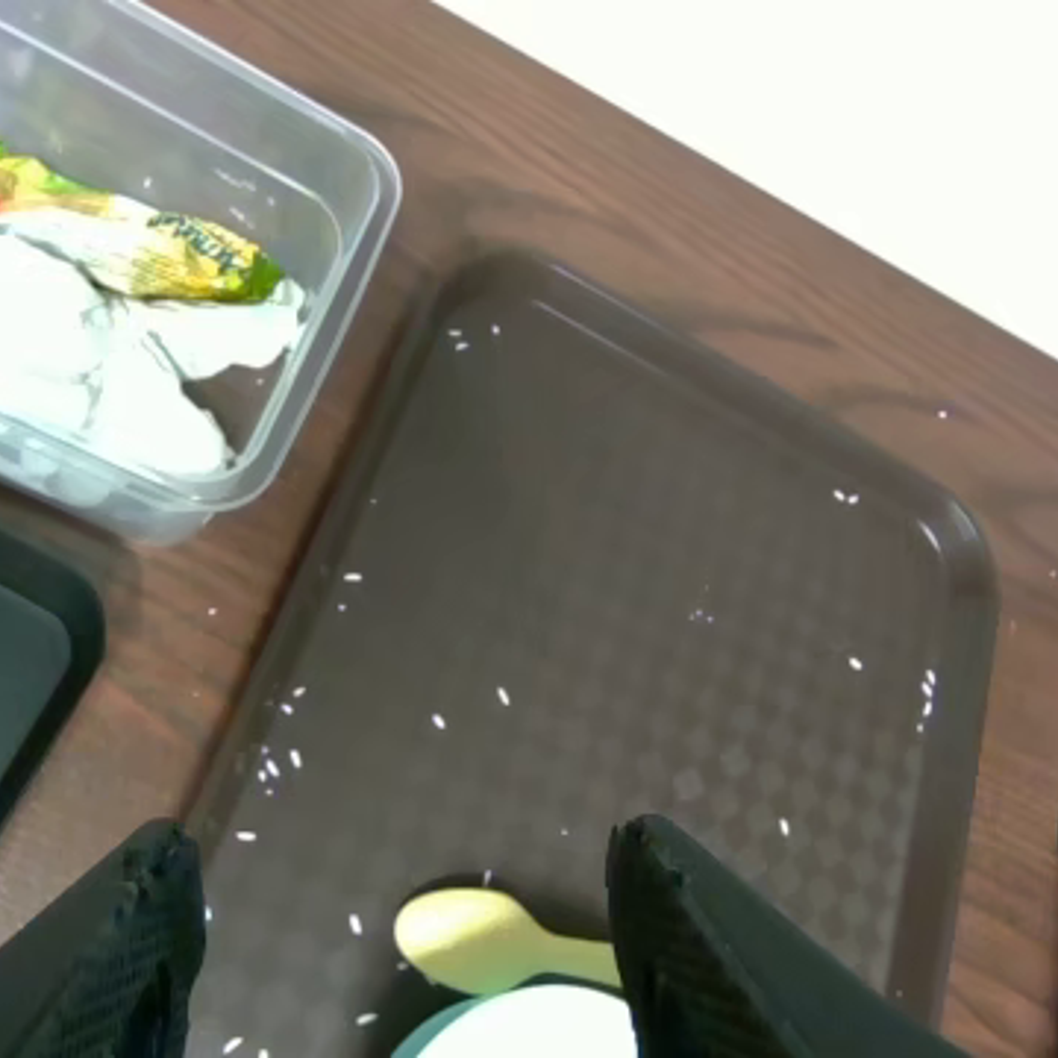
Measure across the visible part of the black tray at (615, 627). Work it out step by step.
Real size ≈ 26.0 cm
Edge pixels: (589, 932), (602, 295)
Size in the image = √((602 − 589)² + (932 − 295)²) = 637 px
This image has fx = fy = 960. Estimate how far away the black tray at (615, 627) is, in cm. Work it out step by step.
Distance from the camera = focal length × real size / size in the image = 960 × 26.0 / 637 = 39.2 cm
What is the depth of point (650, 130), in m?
0.464
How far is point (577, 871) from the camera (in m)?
0.352
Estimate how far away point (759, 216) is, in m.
0.472
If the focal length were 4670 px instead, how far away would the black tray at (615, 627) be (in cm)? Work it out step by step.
Distance from the camera = focal length × real size / size in the image = 4670 × 26.0 / 637 = 190.6 cm
